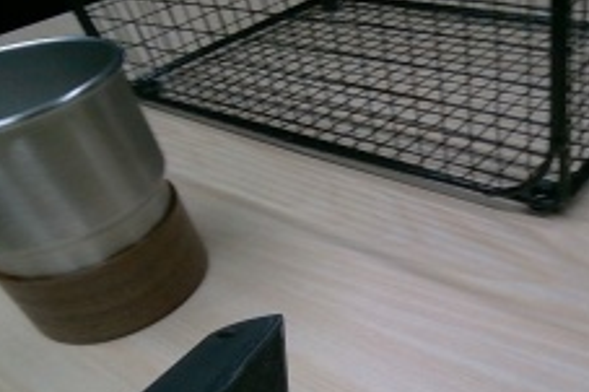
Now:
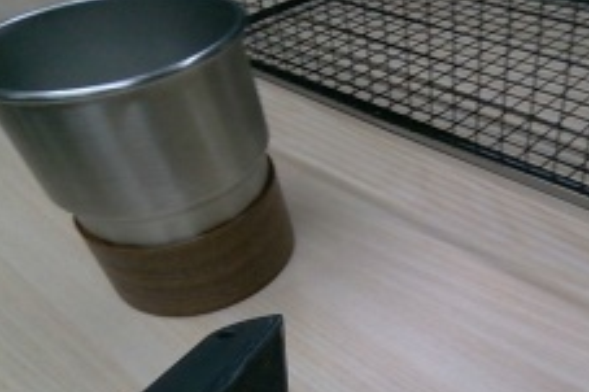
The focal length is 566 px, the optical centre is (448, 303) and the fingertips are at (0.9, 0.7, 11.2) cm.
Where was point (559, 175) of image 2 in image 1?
[454, 176]
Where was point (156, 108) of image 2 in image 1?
[40, 143]
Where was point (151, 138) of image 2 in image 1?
[41, 172]
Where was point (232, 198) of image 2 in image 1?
[133, 222]
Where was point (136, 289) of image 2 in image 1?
[48, 320]
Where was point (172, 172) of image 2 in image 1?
[67, 202]
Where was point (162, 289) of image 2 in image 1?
[73, 317]
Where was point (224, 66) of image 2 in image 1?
[104, 99]
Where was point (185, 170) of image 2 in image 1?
[80, 198]
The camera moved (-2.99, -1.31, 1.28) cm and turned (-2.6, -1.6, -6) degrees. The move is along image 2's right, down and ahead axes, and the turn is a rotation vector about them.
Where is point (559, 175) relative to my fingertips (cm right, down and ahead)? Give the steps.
In image 1: (454, 176)
Lens distortion: small
Without the rotation = (454, 176) rotated by (2.6, 1.6, 6) degrees = (485, 151)
Parallax in x = 485 − 559 = -74 px
Pixels from centre = 485 − 448 = 37 px
Depth = (focal length × move right − pixels from centre × move ahead) ÷ parallax = (566 × (-2.99) − 37 × 1.28) ÷ (-74) = (-1692.34 − 47.36) ÷ (-74) = -1739.7 ÷ (-74) = 23.5 cm
Right of the camera = (x − centre x) × depth ÷ focal length = (559 − 448) × 23.5 ÷ 566 = 4.6 cm
Down from the camera = (y − centre y) × depth ÷ focal length = (175 − 303) × 23.5 ÷ 566 = -5.3 cm
From the fingertips = (right, down, depth) − fingertips = (4.6, -5.3, 23.5) − (0.9, 0.7, 11.2) = (3.7, -6.0, 12.3) cm
Between the fingers? no
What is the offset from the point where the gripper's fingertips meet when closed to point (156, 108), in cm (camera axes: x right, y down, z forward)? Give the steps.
In image 1: (40, 143)
Lens distortion: small
Without the rotation = (40, 143) rotated by (2.6, 1.6, 6) degrees = (78, 77)
Parallax in x = 78 − 156 = -78 px
Pixels from centre = 78 − 448 = -370 px
Depth = (focal length × move right − pixels from centre × move ahead) ÷ parallax = (566 × (-2.99) − (-370) × 1.28) ÷ (-78) = (-1692.34 − (-473.6)) ÷ (-78) = -1218.74 ÷ (-78) = 15.6 cm
Right of the camera = (x − centre x) × depth ÷ focal length = (156 − 448) × 15.6 ÷ 566 = -8.0 cm
Down from the camera = (y − centre y) × depth ÷ focal length = (108 − 303) × 15.6 ÷ 566 = -5.4 cm
From the fingertips = (right, down, depth) − fingertips = (-8.0, -5.4, 15.6) − (0.9, 0.7, 11.2) = (-8.9, -6.1, 4.4) cm
Between the fingers? no
